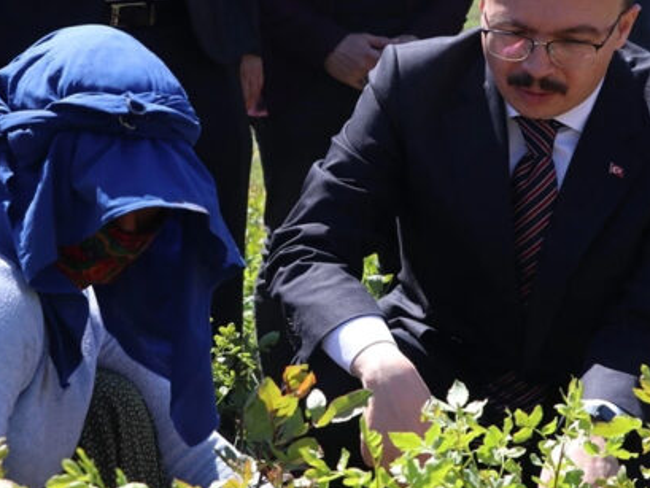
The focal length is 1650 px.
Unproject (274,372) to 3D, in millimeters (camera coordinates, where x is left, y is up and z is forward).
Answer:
(121, -307, 3945)

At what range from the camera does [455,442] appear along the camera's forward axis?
7.40 ft

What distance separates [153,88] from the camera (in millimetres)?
2605

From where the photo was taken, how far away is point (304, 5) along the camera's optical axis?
4609 millimetres

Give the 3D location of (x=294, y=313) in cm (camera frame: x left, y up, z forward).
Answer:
(6, -14, 321)

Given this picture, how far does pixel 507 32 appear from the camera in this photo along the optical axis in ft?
10.1

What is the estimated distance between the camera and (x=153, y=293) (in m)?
2.74

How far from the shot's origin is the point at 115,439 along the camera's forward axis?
2962 millimetres

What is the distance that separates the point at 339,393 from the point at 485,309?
37cm

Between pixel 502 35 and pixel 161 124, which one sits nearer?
pixel 161 124

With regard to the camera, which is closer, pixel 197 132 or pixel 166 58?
pixel 197 132

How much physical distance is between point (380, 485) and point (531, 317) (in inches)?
43.1

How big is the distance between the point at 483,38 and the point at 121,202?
0.98 meters

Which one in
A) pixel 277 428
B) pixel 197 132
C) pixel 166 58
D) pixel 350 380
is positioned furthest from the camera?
pixel 166 58

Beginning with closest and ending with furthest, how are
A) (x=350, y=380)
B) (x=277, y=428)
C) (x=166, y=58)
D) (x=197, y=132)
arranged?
1. (x=277, y=428)
2. (x=197, y=132)
3. (x=350, y=380)
4. (x=166, y=58)

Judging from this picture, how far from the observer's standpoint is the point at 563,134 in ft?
10.8

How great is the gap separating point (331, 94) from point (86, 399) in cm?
199

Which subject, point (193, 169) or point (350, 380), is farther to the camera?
point (350, 380)

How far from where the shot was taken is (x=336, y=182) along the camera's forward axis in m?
3.31

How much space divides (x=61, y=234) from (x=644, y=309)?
3.88 ft

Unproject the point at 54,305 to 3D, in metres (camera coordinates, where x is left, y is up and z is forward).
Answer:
(0.43, -0.10, 2.64)

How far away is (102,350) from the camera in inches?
119

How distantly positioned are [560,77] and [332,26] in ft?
5.00
